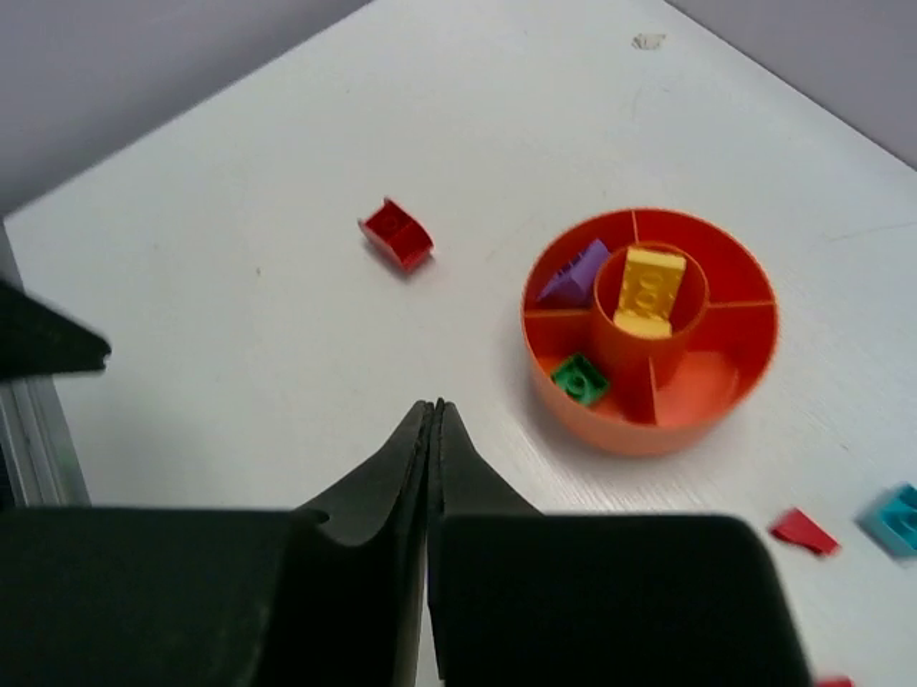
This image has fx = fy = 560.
> Suppose the purple brick at 568,286 is pushed on its left side, camera view. Does it slide toward the small red lego at 390,229?
no
> An instruction says 'move ___ from the small red lego at 390,229 to reach the purple brick at 568,286' in the camera's view. Which word would make it wrong, left or right?
left
> For the shortest reach from an image edge to the orange bowl at 677,385, should the arm enter from the right or left edge?
right
